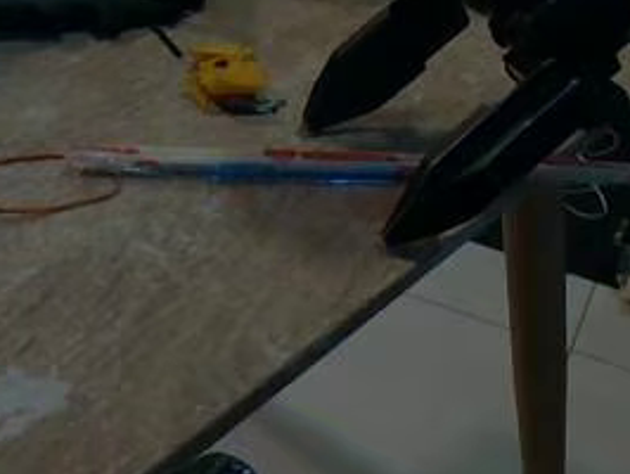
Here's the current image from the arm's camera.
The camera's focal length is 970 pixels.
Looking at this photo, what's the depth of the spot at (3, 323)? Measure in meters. 0.25 m
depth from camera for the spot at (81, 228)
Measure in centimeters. 29 cm
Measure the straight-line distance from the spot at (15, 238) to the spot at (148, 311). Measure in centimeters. 5 cm
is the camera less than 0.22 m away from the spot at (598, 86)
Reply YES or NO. NO
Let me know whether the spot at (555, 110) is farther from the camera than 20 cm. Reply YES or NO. YES
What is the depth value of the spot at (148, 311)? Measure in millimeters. 261 mm
